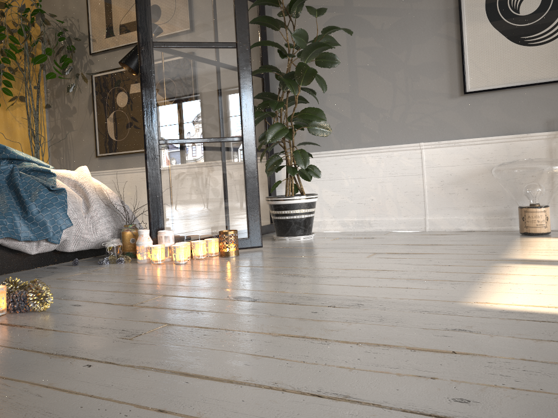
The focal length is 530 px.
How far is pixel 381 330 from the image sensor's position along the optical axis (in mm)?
1385

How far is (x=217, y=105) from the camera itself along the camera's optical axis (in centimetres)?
309

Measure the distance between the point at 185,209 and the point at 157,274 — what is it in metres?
0.63

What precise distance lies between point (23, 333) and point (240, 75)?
197 centimetres

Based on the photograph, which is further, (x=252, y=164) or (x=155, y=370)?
(x=252, y=164)

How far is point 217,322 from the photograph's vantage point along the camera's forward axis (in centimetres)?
157

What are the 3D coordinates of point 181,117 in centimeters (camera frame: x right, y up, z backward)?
(-56, 53, -304)

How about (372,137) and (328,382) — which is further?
(372,137)

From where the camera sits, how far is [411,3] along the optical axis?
11.7 feet

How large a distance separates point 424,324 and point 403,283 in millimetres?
533

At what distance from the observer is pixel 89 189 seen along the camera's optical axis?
3.20m

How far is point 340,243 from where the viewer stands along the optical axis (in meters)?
3.22

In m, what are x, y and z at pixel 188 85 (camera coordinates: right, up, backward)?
(-0.52, 0.71, -3.04)

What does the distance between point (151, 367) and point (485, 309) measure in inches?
36.7

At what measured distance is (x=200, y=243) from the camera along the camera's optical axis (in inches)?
114

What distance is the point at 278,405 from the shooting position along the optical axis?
977 mm

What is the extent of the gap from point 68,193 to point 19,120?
267cm

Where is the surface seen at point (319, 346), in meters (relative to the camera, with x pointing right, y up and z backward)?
(0.10, -0.33, -1.30)

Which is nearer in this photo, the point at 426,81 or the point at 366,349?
the point at 366,349

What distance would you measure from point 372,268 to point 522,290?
27.3 inches

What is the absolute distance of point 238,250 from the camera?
2962 millimetres

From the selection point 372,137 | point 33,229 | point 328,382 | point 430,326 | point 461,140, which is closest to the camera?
point 328,382

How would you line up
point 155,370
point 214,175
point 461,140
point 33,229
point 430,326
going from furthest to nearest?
point 461,140
point 214,175
point 33,229
point 430,326
point 155,370
